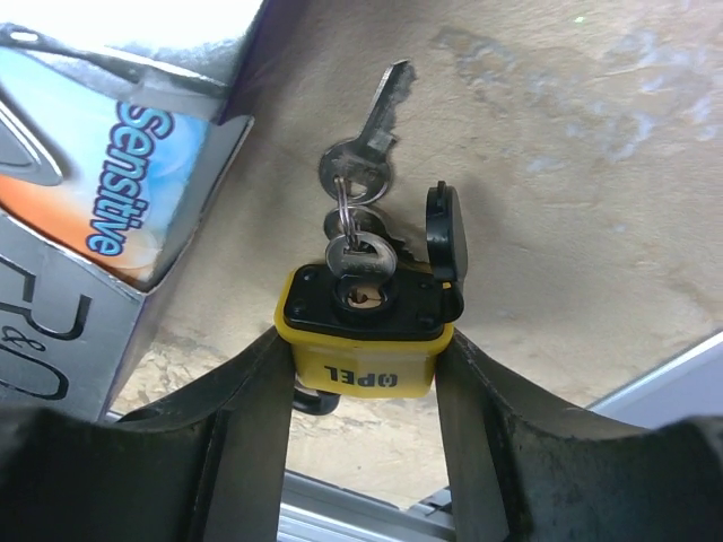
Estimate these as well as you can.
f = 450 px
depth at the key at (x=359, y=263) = 12.3 centimetres
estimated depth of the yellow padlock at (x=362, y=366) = 12.8 centimetres
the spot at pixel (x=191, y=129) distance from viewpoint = 7.4 centimetres
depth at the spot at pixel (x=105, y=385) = 12.9 centimetres
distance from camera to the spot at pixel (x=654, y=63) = 9.6 centimetres
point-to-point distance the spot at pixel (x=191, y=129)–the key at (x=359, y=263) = 6.0 centimetres
